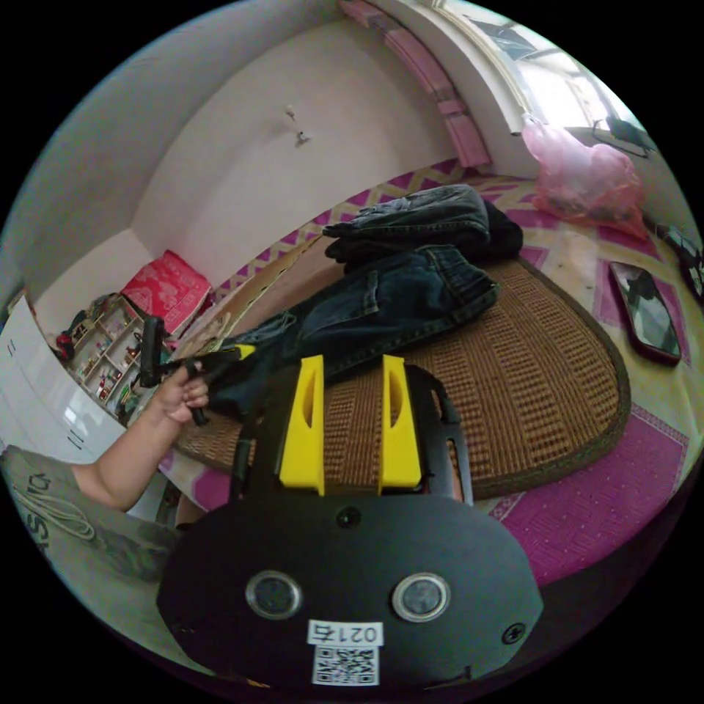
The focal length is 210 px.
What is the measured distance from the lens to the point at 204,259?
2.65 meters

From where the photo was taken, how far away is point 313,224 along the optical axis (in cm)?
221.5

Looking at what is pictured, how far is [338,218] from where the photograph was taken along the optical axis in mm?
2105

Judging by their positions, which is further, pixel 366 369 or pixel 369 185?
pixel 369 185

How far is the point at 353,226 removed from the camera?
538 mm

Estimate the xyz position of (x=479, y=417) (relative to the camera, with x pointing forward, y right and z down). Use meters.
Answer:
(0.216, 0.150, 0.073)

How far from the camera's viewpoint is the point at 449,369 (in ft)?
0.93

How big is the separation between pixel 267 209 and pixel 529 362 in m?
2.95

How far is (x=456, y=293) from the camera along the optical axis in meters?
0.31

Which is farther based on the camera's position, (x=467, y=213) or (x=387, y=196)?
(x=387, y=196)

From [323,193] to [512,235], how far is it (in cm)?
234.6

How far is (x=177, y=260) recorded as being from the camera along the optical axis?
2565 mm

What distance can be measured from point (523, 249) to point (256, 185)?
2.85m

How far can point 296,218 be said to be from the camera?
2172 millimetres

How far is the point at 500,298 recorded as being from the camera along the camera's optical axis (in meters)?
0.31

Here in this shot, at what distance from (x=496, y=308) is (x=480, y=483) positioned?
280 millimetres

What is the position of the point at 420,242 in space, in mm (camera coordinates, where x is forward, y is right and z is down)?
(453, 164, -280)

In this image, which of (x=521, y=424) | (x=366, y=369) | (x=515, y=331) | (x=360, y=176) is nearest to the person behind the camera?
(x=521, y=424)

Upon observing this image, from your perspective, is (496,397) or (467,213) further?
(467,213)

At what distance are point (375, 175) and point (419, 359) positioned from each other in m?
2.41

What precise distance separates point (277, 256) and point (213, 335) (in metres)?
2.03

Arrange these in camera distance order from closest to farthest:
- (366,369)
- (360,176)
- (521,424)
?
(521,424) → (366,369) → (360,176)

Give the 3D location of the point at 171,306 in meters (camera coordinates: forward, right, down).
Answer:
(2.449, -2.835, -0.770)
